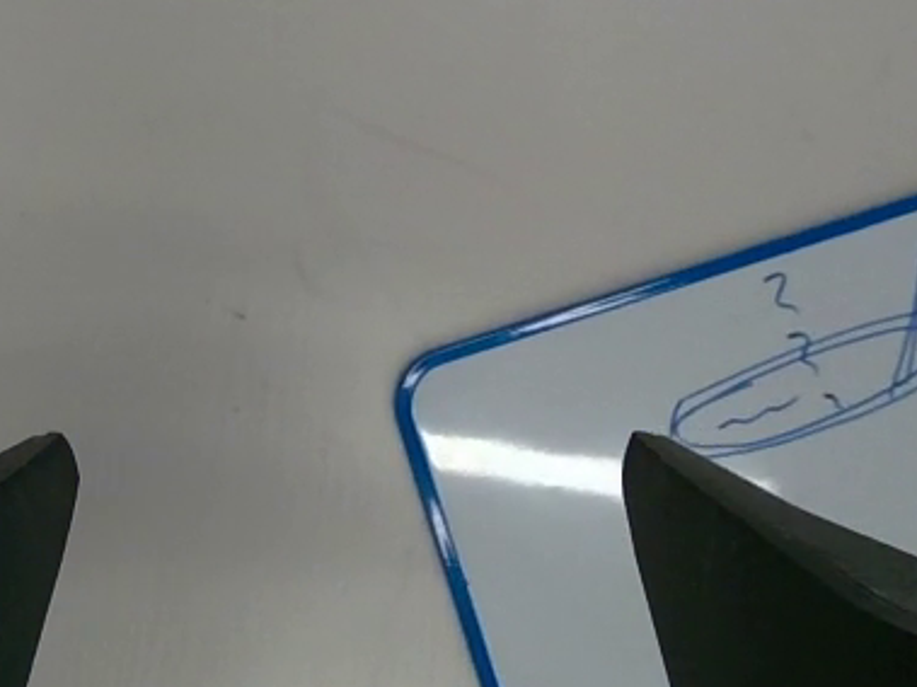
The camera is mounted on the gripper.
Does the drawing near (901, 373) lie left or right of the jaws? For the drawing near (901, 373), it's right.
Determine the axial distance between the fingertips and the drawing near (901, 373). Something like 13.2 centimeters.
